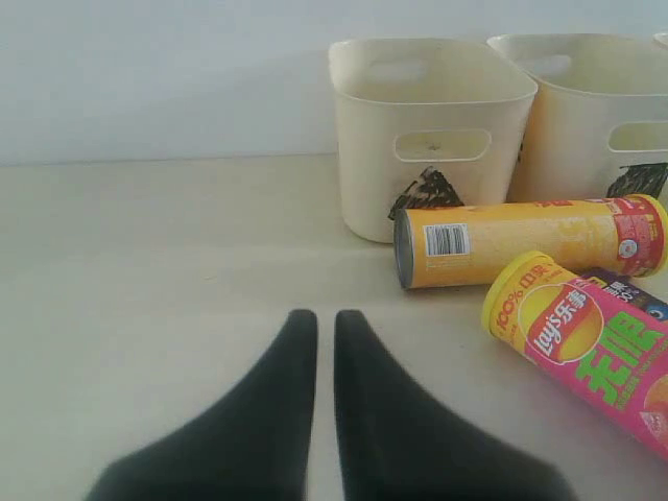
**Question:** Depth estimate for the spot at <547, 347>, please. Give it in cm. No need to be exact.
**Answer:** The camera sees the spot at <547, 347> at a depth of 33 cm.

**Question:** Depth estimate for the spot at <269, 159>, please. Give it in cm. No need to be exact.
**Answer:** The camera sees the spot at <269, 159> at a depth of 69 cm.

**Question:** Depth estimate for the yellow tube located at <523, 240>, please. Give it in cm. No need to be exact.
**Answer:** The camera sees the yellow tube located at <523, 240> at a depth of 41 cm.

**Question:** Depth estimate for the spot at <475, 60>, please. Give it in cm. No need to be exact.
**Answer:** The camera sees the spot at <475, 60> at a depth of 59 cm.

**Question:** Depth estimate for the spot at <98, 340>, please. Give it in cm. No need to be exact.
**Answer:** The camera sees the spot at <98, 340> at a depth of 40 cm.

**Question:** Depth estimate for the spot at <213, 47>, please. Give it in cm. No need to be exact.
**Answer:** The camera sees the spot at <213, 47> at a depth of 61 cm.

